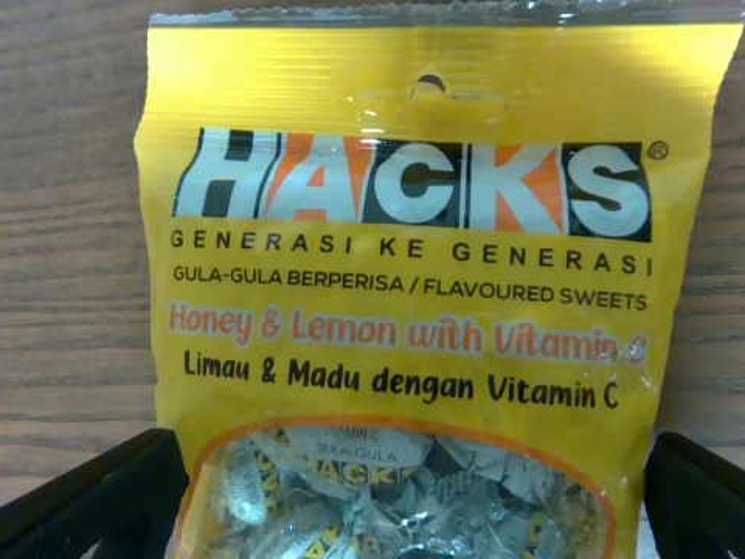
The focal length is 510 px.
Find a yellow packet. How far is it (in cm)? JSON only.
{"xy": [424, 163], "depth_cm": 9.3}
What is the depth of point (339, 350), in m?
0.09
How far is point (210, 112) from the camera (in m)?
0.10
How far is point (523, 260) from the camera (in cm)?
8.9
